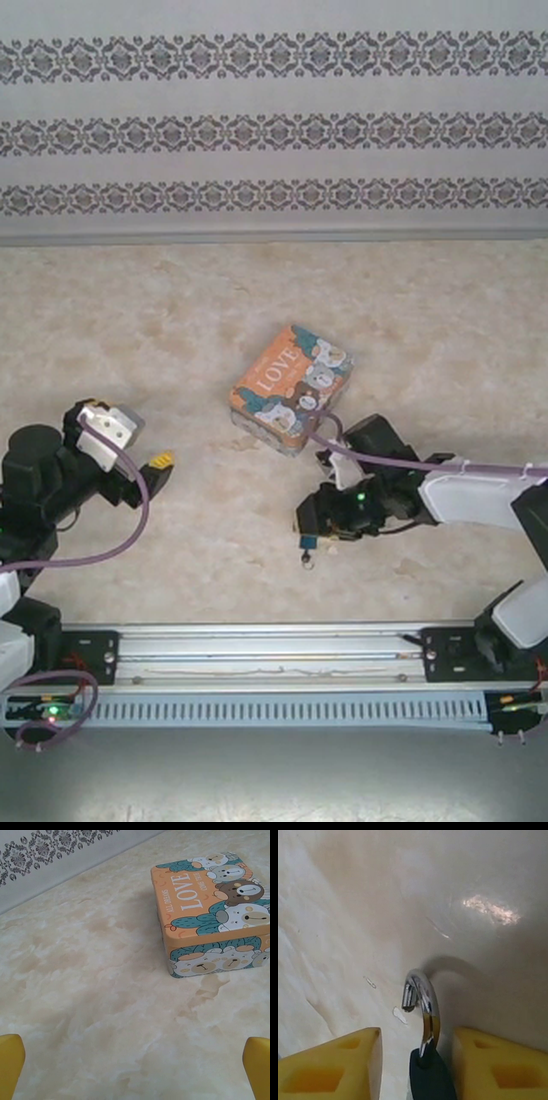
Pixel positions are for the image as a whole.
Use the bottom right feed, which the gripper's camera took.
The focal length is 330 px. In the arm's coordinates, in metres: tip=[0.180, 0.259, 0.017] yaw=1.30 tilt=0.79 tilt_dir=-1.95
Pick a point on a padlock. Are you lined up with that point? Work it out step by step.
Padlock: at (432, 1084)
Spot straight below the gripper: (435, 1030)
Gap right in the image ≈ 0.015 m
Gap up in the image ≈ 0.005 m, ignoring height (the point only appears below the landing spot because of the viewpoint)
Image right, in the arm's axes = (cos(yaw), sin(yaw)) = (cos(1.30), sin(1.30)) = (0.267, 0.964)
Image up, in the arm's axes = (-sin(yaw), cos(yaw)) = (-0.964, 0.267)
Move = gap right × image right + gap up × image up = 0.015 × (0.267, 0.964) + 0.005 × (-0.964, 0.267) = (-0.001, 0.016) m
New position = tip + move = (0.180, 0.259) + (-0.001, 0.016) = (0.179, 0.275) m
Length of the move = √((-0.001)² + 0.016²) = 0.016 m
Lined up (within 0.02 m)? 0.016 < 0.02, so yes
